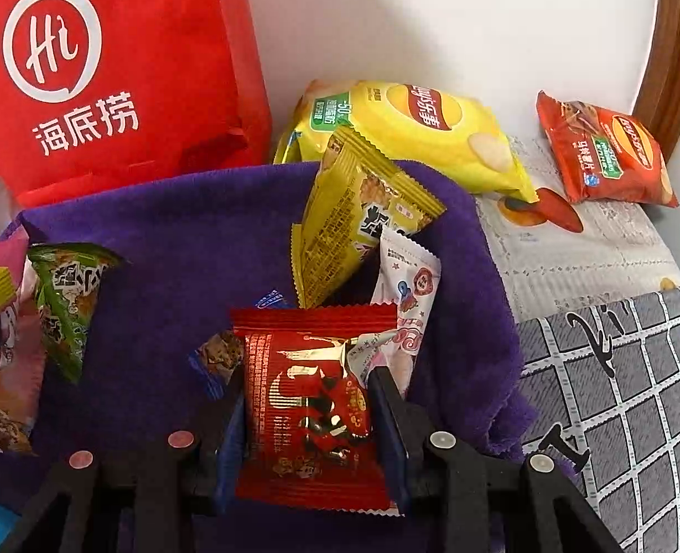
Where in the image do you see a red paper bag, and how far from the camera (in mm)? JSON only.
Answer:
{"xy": [84, 67], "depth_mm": 127}

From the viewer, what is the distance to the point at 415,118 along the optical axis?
222 millimetres

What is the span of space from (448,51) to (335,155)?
0.219 metres

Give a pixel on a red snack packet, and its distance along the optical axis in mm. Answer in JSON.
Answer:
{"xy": [311, 410], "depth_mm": 89}

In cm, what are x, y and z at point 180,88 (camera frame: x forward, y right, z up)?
(15.4, -8.6, 10.6)

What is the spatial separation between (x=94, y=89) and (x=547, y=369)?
0.298 m

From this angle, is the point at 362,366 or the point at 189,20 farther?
the point at 189,20

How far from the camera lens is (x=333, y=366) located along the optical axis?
0.309ft

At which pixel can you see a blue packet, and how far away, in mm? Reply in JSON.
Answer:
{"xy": [217, 355], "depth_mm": 146}

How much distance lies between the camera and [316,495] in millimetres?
86

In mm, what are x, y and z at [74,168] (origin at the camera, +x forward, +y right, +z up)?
(181, -189, 81)

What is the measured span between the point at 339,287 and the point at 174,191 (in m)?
0.126

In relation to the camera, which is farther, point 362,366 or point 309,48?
point 309,48

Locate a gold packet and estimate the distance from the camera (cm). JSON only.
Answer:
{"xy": [350, 222], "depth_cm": 14.9}

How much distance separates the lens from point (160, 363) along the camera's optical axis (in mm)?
155

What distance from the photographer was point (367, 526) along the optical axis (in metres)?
0.107

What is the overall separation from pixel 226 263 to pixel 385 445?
0.484 feet

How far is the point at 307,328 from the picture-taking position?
103mm

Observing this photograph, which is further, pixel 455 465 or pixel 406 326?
pixel 406 326

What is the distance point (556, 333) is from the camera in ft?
0.520

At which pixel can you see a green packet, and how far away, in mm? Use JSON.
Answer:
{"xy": [67, 299], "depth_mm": 138}

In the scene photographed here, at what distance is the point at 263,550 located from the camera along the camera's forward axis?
99 millimetres

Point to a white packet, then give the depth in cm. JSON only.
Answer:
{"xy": [405, 288], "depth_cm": 14.8}
